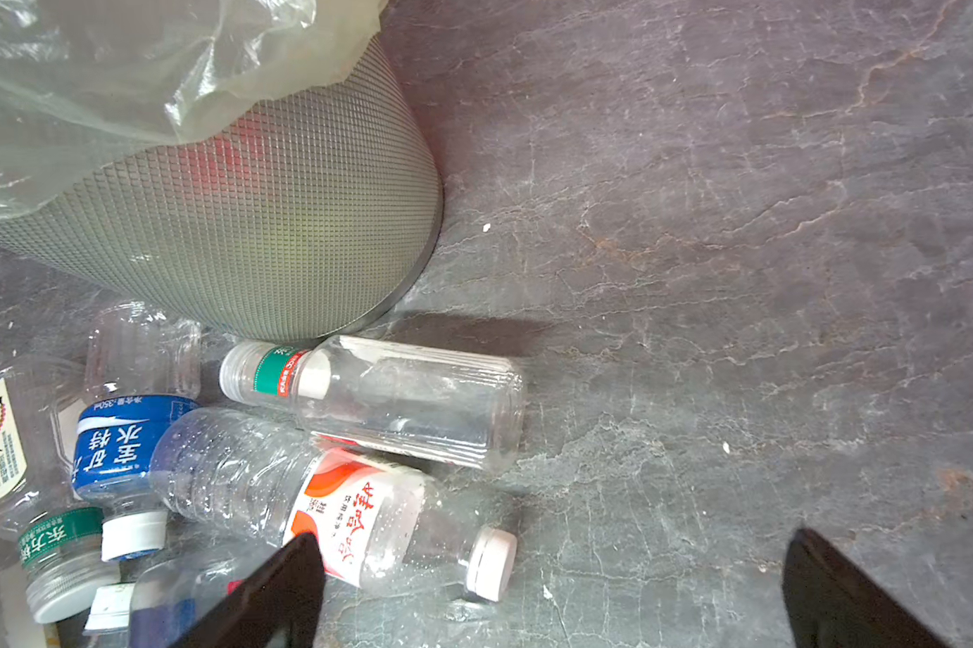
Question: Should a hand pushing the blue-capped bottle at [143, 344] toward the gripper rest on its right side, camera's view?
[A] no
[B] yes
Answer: [A] no

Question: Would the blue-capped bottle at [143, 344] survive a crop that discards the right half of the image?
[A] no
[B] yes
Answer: [B] yes

